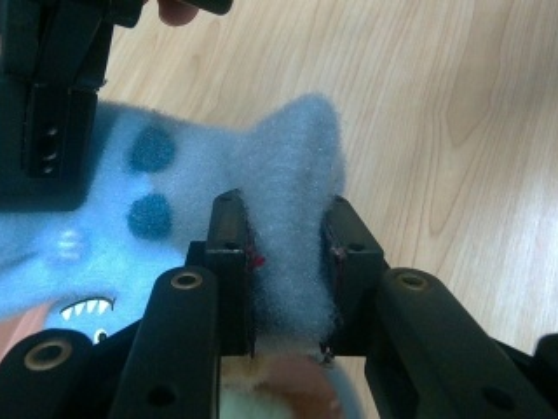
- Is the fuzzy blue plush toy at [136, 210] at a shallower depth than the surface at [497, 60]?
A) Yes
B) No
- A)
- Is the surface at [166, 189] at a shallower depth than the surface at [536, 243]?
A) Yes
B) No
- A)
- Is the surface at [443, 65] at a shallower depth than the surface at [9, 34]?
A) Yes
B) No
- B)
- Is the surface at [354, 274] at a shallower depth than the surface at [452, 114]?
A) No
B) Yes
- B)
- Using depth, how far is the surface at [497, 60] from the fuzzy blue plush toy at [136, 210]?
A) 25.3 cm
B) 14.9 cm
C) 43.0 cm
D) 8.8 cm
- A)
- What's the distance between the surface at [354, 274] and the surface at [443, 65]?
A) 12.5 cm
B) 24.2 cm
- B)
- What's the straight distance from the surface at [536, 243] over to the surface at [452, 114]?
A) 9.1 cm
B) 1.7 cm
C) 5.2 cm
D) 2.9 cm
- A)
